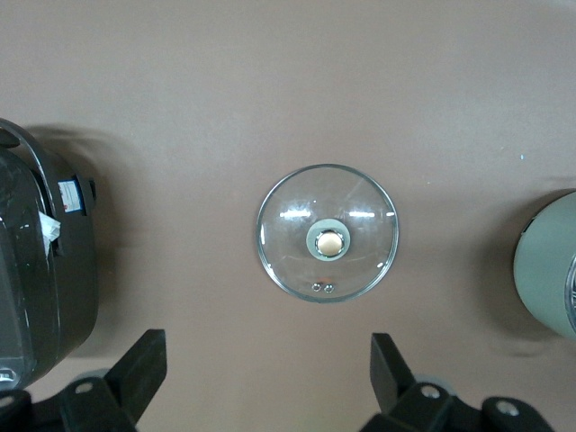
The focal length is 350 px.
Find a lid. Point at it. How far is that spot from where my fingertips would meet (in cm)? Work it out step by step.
Where the fingertips would meet: at (268, 351), depth ≈ 16.4 cm
Lid: at (327, 227), depth ≈ 55.1 cm
Ahead = object depth - fingertip depth = 55.1 - 16.4 = 38.7 cm
Right of the fingertips ≈ 6.8 cm
Down from the fingertips ≈ -5.1 cm
Total distance = √(ahead² + right² + down²) = √(38.7² + 6.8² + (-5.1)²) = 39.6 cm
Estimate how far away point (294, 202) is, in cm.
58.8
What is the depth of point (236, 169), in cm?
58.4
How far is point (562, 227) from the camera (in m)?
0.494
